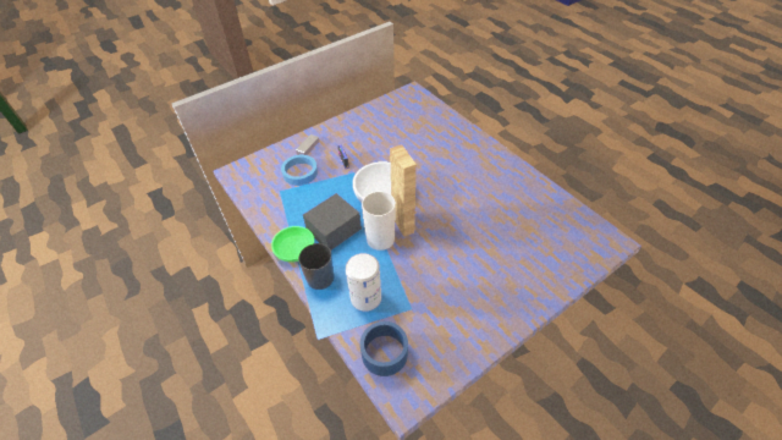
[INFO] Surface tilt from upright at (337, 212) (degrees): 90
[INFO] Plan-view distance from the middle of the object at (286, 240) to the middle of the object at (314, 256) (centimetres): 10
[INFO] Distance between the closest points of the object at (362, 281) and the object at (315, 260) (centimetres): 5
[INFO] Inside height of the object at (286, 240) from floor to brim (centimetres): 2
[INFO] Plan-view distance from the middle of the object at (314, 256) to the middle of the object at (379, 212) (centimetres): 17
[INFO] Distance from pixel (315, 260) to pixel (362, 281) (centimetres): 19
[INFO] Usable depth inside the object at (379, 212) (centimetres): 12
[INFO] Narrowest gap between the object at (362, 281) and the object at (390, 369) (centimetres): 5
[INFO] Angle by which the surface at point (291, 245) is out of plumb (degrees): 90
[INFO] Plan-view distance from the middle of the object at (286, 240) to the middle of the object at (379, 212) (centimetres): 20
